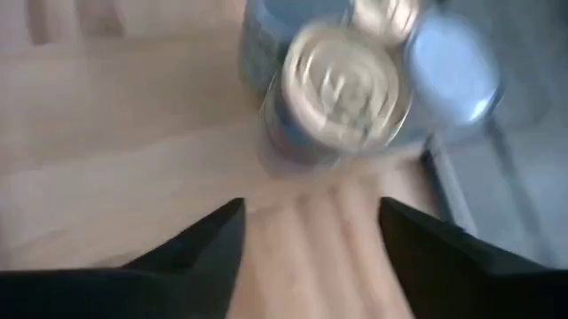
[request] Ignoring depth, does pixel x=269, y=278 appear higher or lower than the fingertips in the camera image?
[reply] lower
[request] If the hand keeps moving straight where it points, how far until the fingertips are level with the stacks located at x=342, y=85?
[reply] ~3.9 inches
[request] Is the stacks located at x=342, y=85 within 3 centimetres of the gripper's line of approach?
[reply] no
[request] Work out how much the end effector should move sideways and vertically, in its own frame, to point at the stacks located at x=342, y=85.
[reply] 0.9 inches to the right / 1.4 inches up
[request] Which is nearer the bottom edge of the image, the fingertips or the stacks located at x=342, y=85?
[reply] the fingertips
